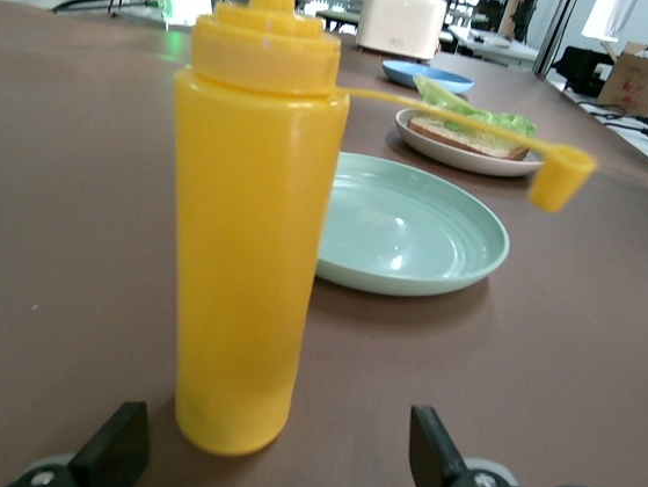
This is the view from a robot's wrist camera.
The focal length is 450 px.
1. I'm trying to tell which is farther from the camera, the point at <562, 411> or the point at <307, 473>.
1) the point at <307, 473>
2) the point at <562, 411>
2
2. Depth reading at the point at <306, 380>?
1) 20.9 centimeters
2) 35.6 centimeters
1
3. Estimate the distance that separates the point at <480, 389> and the point at <78, 261>.
1) 23.1 centimeters
2) 38.8 centimeters
3) 65.1 centimeters
4) 109.3 centimeters
1
4. What's the camera depth reading for the point at <78, 261>?
1) 9.1 centimeters
2) 25.3 centimeters
3) 18.0 centimeters
4) 12.8 centimeters
2
5. i need the depth for the point at <480, 389>
1) 5.4 centimeters
2) 11.1 centimeters
3) 2.6 centimeters
4) 22.7 centimeters
4
6. What's the as-the-crow-flies distance from the point at <562, 411> to the point at <307, 473>?
1) 26.6 centimeters
2) 51.7 centimeters
3) 13.7 centimeters
3
7. How far off is the point at <165, 135> from whoever took this picture?
1) 31.3 centimeters
2) 44.6 centimeters
2
